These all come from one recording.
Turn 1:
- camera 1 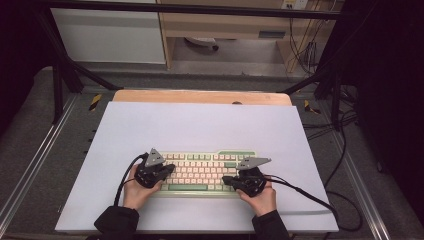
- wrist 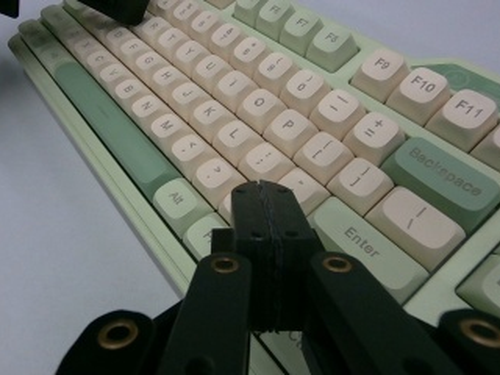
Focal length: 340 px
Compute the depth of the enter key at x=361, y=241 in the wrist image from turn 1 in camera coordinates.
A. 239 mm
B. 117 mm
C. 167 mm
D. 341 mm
B. 117 mm
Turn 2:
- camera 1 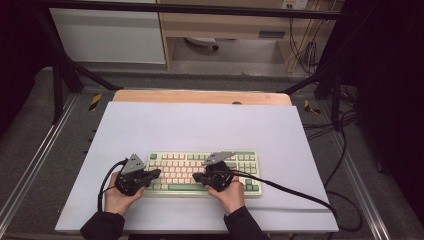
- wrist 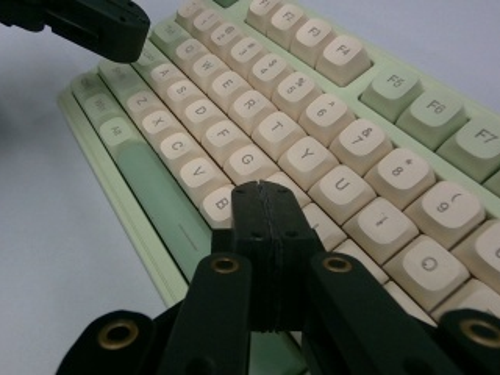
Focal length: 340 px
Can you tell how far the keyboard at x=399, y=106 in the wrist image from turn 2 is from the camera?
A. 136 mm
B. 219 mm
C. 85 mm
A. 136 mm
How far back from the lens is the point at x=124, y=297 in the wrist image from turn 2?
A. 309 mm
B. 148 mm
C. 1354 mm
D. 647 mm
B. 148 mm
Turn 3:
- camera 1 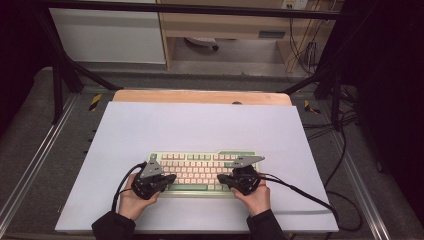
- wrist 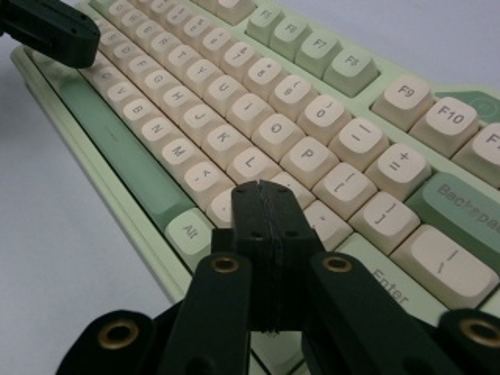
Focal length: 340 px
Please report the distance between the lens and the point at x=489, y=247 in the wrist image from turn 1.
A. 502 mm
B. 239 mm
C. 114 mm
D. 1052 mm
C. 114 mm
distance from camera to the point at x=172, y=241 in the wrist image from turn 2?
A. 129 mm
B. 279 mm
A. 129 mm
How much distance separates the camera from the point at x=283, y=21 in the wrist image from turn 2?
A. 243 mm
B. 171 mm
B. 171 mm
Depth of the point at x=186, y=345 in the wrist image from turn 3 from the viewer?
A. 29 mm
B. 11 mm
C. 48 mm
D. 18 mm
C. 48 mm
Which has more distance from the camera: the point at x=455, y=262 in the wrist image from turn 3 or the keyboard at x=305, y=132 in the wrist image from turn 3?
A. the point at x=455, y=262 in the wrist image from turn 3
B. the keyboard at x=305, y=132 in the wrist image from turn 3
B. the keyboard at x=305, y=132 in the wrist image from turn 3
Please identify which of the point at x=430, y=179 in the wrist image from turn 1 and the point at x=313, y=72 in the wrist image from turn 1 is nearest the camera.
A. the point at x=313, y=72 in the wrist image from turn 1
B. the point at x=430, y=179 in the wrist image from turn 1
B. the point at x=430, y=179 in the wrist image from turn 1
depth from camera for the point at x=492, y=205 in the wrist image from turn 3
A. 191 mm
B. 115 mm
B. 115 mm
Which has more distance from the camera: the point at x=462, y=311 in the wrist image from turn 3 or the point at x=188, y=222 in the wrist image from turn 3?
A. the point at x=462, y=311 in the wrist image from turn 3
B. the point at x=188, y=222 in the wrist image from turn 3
B. the point at x=188, y=222 in the wrist image from turn 3
